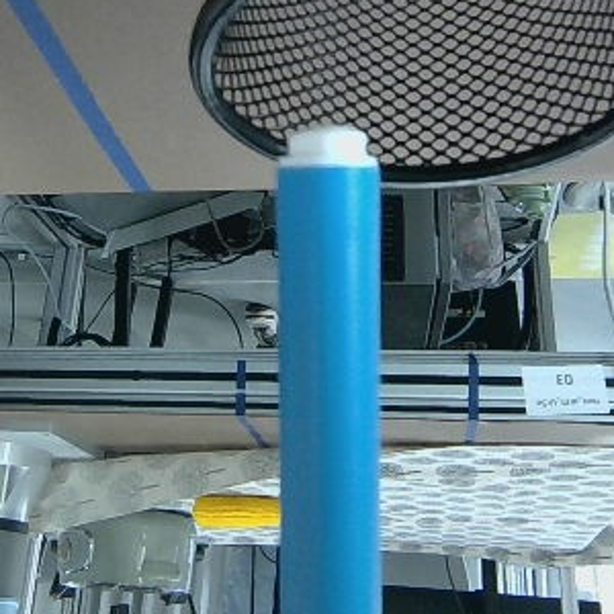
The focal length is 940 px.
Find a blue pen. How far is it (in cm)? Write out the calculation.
Location: (328, 393)
Edges: (278, 402), (378, 402)
Size in the image = 378 - 278 = 100 px
Actual size ~ 1.3 cm
Distance = focal length * actual size / size in the image = 940 * 1.3 / 100 = 12.2 cm
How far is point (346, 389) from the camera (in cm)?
11.9
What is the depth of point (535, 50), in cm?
19.9
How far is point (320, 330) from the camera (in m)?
0.119
